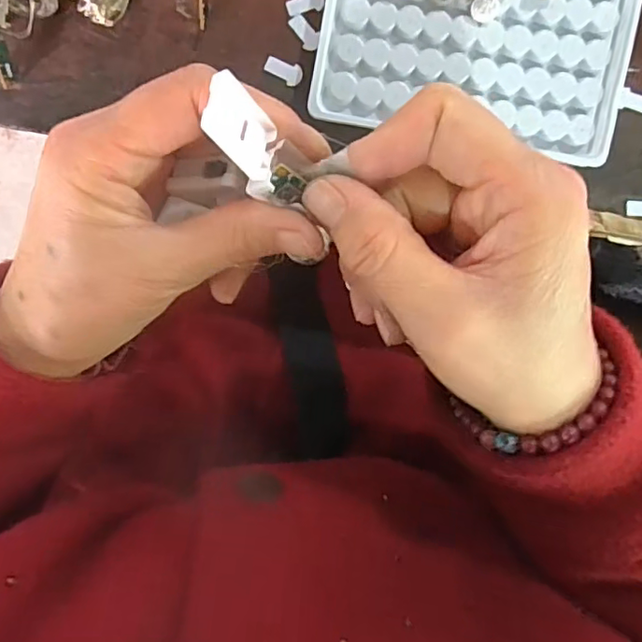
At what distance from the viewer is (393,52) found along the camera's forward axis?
0.754 feet

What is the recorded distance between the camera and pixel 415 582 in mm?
238

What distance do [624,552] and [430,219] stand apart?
13.3cm

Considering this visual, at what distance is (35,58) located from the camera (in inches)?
9.39

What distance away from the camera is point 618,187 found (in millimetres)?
261

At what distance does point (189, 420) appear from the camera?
35.6 centimetres

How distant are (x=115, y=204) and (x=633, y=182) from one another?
8.97 inches

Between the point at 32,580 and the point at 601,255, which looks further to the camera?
the point at 601,255

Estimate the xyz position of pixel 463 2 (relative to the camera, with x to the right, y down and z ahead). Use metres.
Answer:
(0.060, -0.135, 0.226)

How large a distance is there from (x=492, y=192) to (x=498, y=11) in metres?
0.121

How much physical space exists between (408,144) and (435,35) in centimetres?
10.2

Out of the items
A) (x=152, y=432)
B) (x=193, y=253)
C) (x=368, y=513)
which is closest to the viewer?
(x=193, y=253)

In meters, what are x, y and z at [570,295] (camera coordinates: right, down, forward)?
(0.072, -0.009, 0.167)

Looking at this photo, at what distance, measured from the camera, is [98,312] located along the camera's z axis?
0.180 metres

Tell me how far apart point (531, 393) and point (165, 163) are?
5.52 inches

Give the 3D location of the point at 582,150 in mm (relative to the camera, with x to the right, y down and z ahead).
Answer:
(115, -76, 245)

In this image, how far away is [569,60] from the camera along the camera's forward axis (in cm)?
23.5

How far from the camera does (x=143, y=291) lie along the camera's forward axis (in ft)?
0.592

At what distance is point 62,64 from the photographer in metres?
0.240

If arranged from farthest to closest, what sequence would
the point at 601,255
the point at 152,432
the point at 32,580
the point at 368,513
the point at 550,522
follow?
1. the point at 601,255
2. the point at 152,432
3. the point at 368,513
4. the point at 550,522
5. the point at 32,580

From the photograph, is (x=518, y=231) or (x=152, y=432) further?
(x=152, y=432)

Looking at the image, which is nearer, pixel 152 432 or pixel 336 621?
pixel 336 621

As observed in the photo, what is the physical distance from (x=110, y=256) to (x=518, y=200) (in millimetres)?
121
